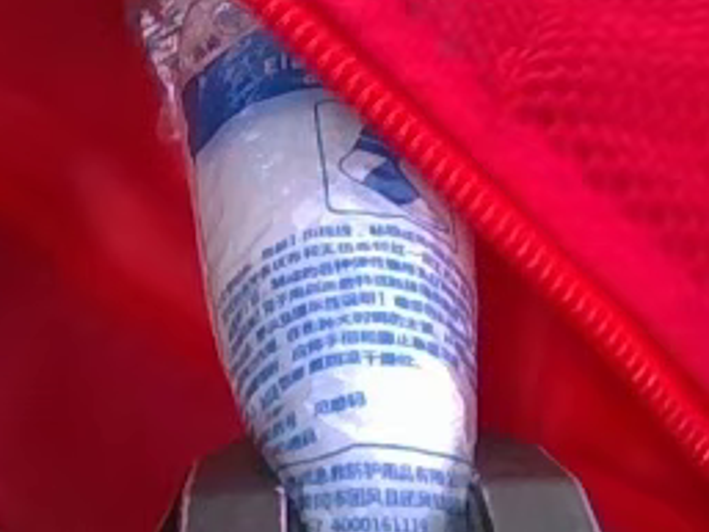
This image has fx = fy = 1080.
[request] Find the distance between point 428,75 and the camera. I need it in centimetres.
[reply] 9.1
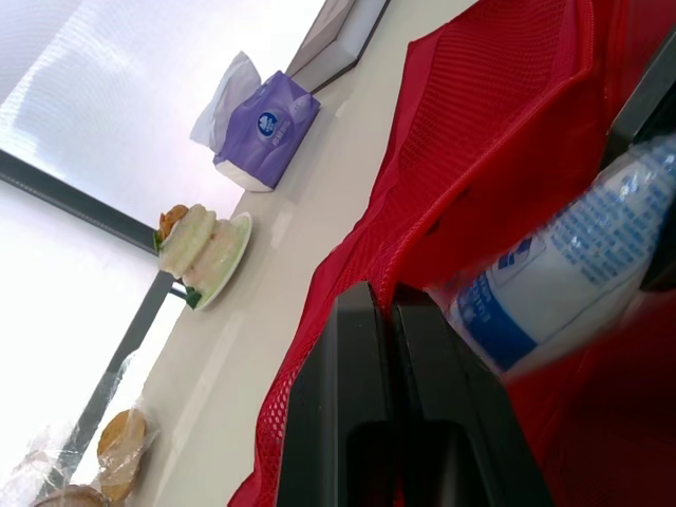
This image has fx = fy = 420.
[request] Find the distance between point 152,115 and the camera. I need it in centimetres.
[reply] 71.3
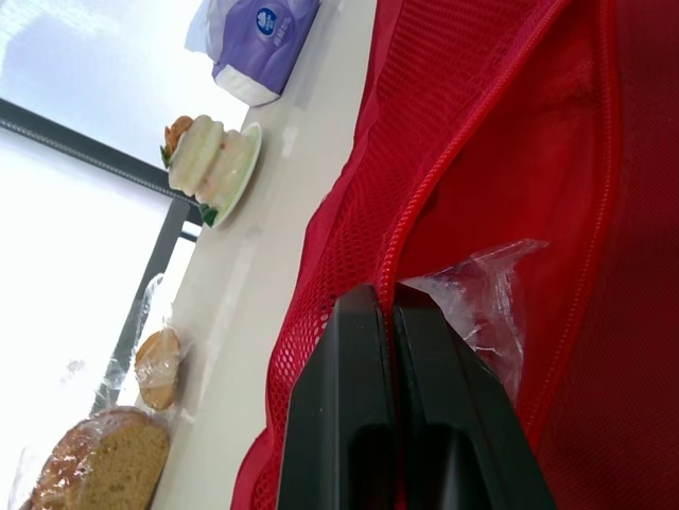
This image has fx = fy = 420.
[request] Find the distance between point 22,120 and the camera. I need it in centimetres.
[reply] 62.0
